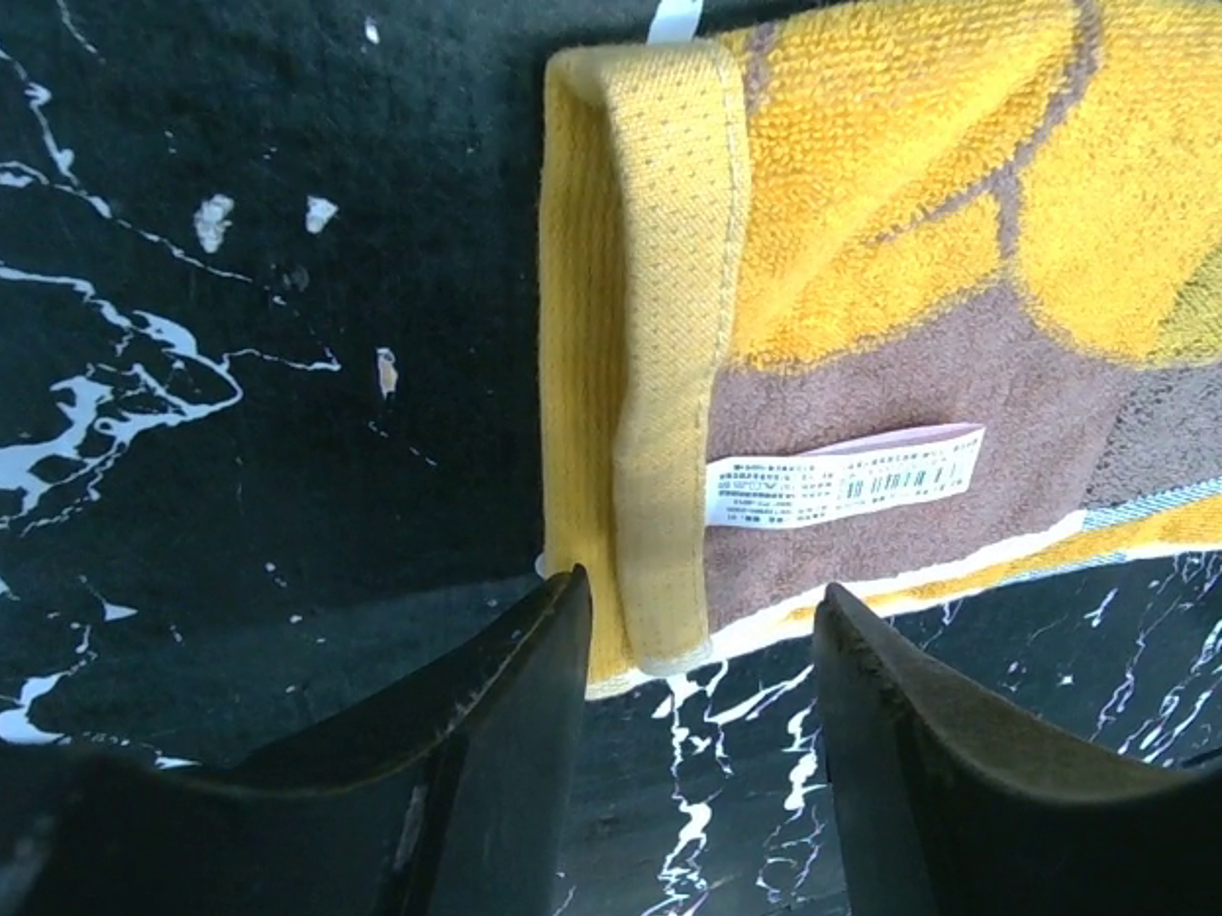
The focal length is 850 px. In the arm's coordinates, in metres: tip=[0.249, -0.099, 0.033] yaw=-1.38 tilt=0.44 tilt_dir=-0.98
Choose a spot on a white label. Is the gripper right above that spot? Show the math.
White label: at (893, 469)
Spot straight below the gripper: (683, 561)
Offset right in the image: about 0.041 m
Offset up in the image: about 0.010 m
Image right, in the arm's axes = (cos(yaw), sin(yaw)) = (cos(-1.38), sin(-1.38)) = (0.190, -0.982)
Image up, in the arm's axes = (-sin(yaw), cos(yaw)) = (0.982, 0.190)
Move = offset right * image right + offset up * image up = 0.041 * (0.190, -0.982) + 0.010 * (0.982, 0.190) = (0.018, -0.038) m
New position = tip + move = (0.249, -0.099) + (0.018, -0.038) = (0.267, -0.137) m
Length of the move = sqrt(0.018^2 + (-0.038)^2) = 0.042 m
Lined up (within 0.02 m)? 0.042 >= 0.02, so no
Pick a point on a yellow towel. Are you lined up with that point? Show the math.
Yellow towel: at (1142, 234)
Spot straight below the gripper: (683, 561)
Offset right in the image: about 0.084 m
Offset up in the image: about 0.050 m
Image right, in the arm's axes = (cos(yaw), sin(yaw)) = (cos(-1.38), sin(-1.38)) = (0.190, -0.982)
Image up, in the arm's axes = (-sin(yaw), cos(yaw)) = (0.982, 0.190)
Move = offset right * image right + offset up * image up = 0.084 * (0.190, -0.982) + 0.050 * (0.982, 0.190) = (0.065, -0.073) m
New position = tip + move = (0.249, -0.099) + (0.065, -0.073) = (0.314, -0.172) m
Length of the move = sqrt(0.065^2 + (-0.073)^2) = 0.098 m
Lined up (within 0.02 m)? 0.098 >= 0.02, so no
